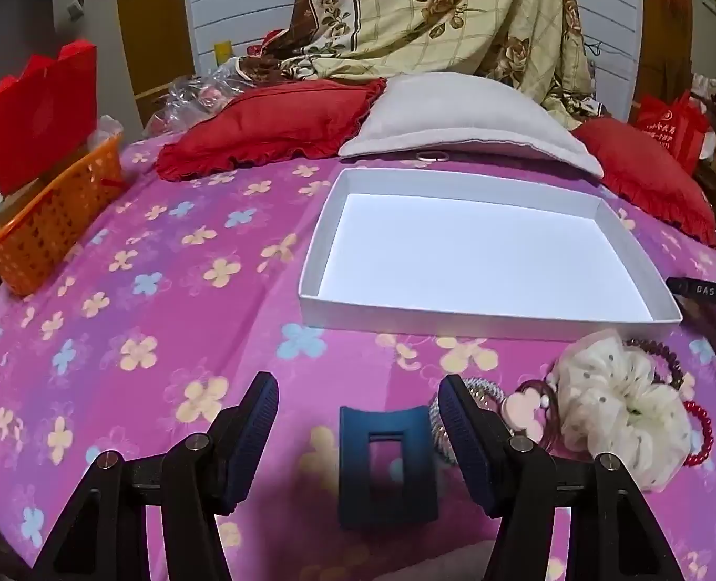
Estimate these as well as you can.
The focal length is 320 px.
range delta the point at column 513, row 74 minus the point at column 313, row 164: 33 cm.
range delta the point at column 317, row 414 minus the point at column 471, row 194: -17 cm.
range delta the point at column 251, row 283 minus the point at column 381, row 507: 15 cm.
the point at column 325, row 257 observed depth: 28 cm.
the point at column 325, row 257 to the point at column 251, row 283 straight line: 7 cm.
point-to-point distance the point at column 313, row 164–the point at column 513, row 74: 82 cm.
